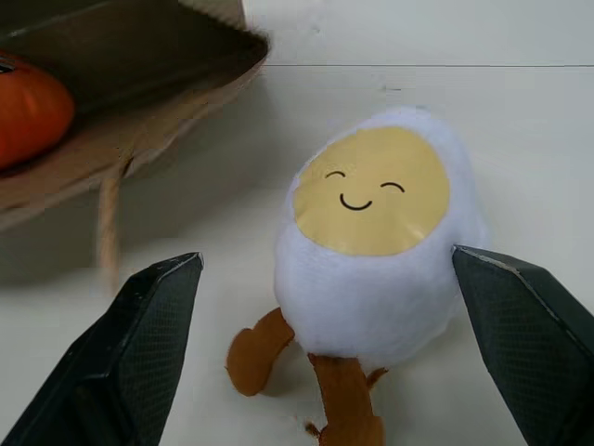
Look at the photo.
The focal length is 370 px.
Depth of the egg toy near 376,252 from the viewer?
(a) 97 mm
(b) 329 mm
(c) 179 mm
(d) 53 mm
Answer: (a)
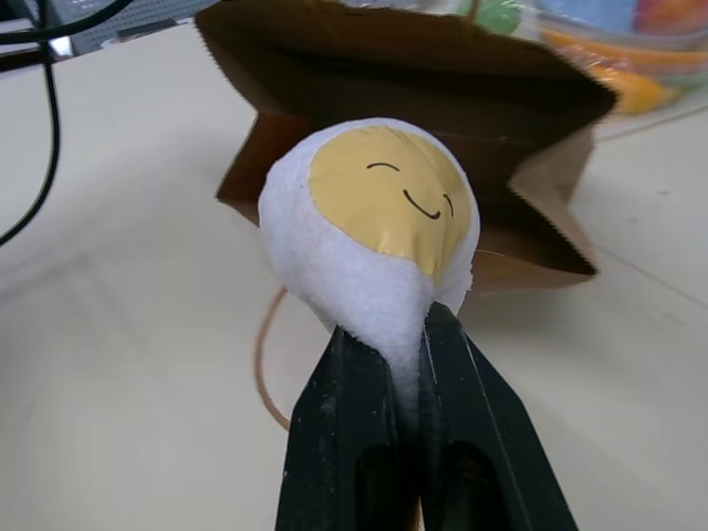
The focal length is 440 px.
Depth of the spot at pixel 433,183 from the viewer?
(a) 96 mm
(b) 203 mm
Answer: (a)
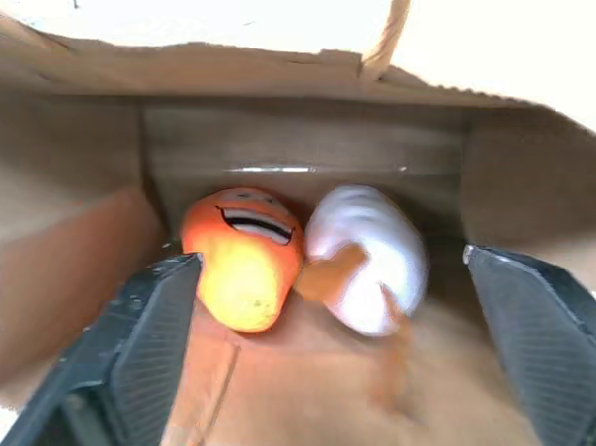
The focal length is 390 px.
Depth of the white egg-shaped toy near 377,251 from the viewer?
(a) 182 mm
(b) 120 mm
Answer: (a)
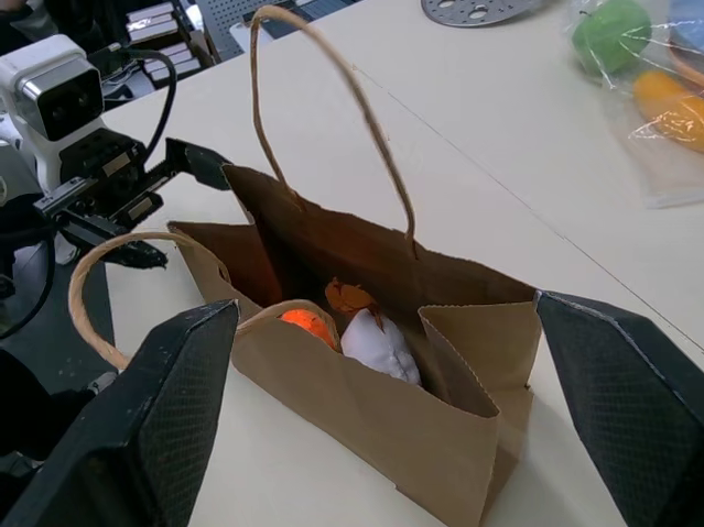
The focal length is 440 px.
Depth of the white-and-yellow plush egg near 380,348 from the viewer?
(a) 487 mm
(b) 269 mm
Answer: (b)
